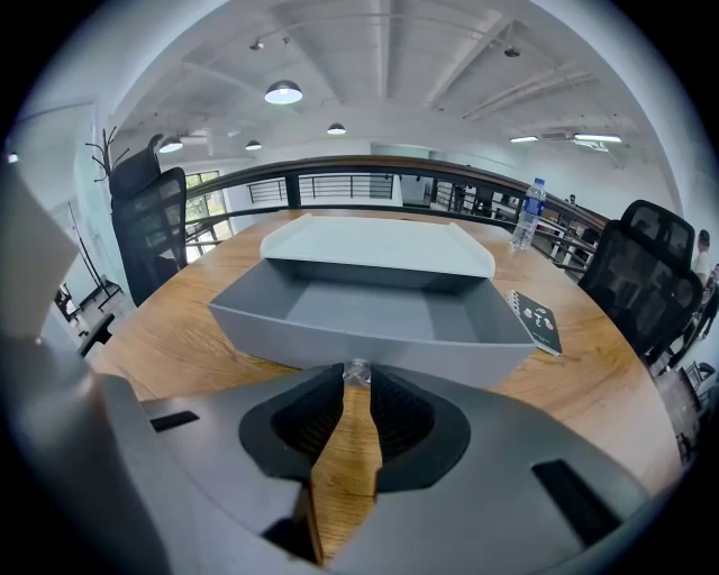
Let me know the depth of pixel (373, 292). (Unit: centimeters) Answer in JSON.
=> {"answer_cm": 20.7}
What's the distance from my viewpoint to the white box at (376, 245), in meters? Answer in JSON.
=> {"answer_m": 0.184}
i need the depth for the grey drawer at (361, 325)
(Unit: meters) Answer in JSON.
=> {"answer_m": 0.159}
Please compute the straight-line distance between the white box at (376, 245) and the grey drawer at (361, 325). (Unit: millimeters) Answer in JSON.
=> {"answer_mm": 88}
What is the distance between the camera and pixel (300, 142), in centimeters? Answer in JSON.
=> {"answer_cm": 428.0}
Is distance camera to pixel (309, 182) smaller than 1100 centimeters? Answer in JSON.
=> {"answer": true}
